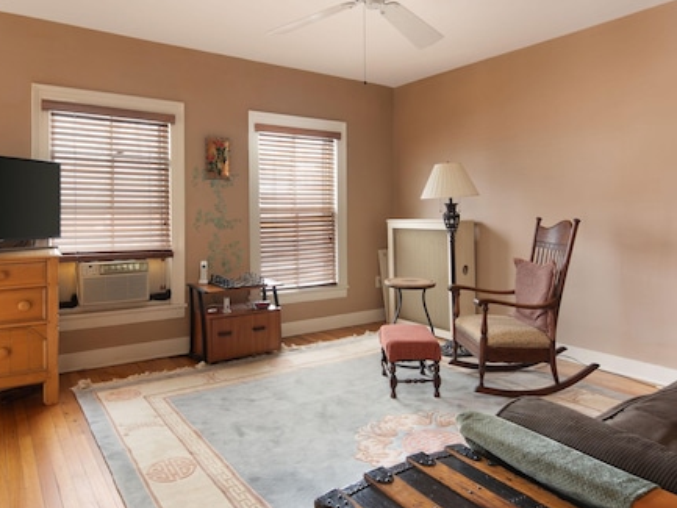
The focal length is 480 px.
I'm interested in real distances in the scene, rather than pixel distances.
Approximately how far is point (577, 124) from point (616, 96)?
0.33m

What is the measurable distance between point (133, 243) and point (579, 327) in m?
3.74

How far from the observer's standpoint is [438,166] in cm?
397

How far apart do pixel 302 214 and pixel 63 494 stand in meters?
3.31

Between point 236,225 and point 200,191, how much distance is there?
1.51ft

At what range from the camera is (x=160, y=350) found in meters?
4.09

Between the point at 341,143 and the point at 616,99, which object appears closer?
the point at 616,99

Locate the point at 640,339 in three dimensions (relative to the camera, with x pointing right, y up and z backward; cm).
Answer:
(223, -63, -360)

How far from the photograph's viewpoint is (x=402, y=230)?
5003 mm

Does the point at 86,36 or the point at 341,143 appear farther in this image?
the point at 341,143

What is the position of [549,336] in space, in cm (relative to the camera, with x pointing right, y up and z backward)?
(142, -56, -328)

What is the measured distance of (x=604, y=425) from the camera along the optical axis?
1.35 metres

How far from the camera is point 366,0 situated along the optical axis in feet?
9.10

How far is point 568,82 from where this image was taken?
391 cm

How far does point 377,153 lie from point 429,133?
632 mm

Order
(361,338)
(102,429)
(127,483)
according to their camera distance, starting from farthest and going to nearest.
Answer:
(361,338) → (102,429) → (127,483)

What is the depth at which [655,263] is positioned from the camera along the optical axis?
11.5 feet

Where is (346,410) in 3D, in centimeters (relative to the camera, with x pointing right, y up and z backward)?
(4, -97, -298)

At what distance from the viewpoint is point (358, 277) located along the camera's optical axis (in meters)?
5.33

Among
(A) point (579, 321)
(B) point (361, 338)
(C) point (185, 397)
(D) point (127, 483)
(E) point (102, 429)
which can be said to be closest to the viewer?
(D) point (127, 483)

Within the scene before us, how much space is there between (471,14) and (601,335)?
104 inches

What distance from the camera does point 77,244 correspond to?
3.70 m

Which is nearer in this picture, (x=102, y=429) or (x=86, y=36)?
(x=102, y=429)
